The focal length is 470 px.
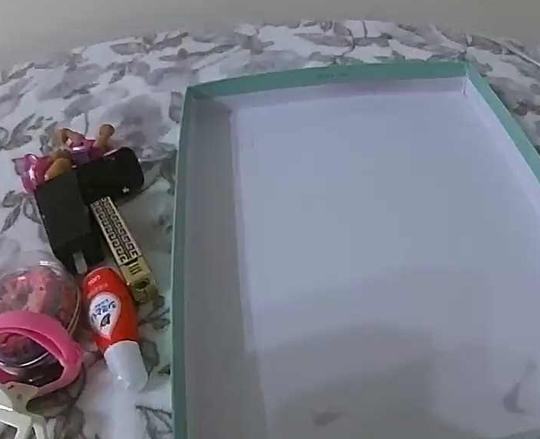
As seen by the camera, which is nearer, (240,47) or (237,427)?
(237,427)

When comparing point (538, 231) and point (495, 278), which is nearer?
point (495, 278)

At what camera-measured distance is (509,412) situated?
191 mm

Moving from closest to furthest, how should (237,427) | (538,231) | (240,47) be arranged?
(237,427)
(538,231)
(240,47)

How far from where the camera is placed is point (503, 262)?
0.250m

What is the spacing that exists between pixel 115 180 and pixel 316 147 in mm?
140

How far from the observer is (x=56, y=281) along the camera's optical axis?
0.802 ft

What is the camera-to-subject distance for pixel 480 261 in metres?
0.251

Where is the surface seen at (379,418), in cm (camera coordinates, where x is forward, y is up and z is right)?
(19.7, -8.9, 5.1)

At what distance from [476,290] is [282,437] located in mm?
132

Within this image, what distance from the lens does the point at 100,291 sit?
0.243m

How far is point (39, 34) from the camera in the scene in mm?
537

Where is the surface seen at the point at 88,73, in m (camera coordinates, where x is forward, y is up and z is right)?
(0.475, 0.169, -0.194)

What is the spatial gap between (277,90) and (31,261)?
0.221 m

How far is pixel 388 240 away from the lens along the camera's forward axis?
26.7 cm

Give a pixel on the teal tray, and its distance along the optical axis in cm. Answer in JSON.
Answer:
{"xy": [405, 307], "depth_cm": 23.6}

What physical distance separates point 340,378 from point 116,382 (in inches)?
4.56

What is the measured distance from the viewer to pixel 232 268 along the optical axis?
0.265 m
